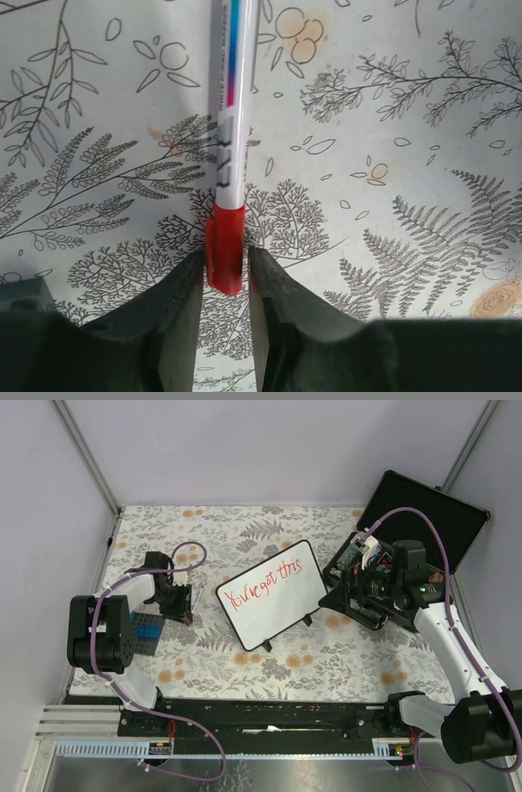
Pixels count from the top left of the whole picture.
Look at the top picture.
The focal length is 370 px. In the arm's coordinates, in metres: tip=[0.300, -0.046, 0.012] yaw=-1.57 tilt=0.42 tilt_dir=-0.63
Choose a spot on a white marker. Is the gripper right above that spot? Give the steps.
White marker: pixel (231, 128)
Where the gripper would land: (224, 256)
Offset right in the picture ~ 0.001 m
Offset up in the picture ~ 0.055 m
Picture right, in the arm's axes = (cos(yaw), sin(yaw)) = (cos(-1.57), sin(-1.57)) = (0.001, -1.000)
Picture up, in the arm's axes = (-sin(yaw), cos(yaw)) = (1.000, 0.001)
Move = offset right * picture right + offset up * picture up = 0.001 * (0.001, -1.000) + 0.055 * (1.000, 0.001) = (0.055, -0.001) m
New position = tip + move = (0.300, -0.046) + (0.055, -0.001) = (0.355, -0.047) m
Length of the move = sqrt(0.055**2 + (-0.001)**2) = 0.055 m
Lined up (within 0.02 m)? 0.055 >= 0.02, so no
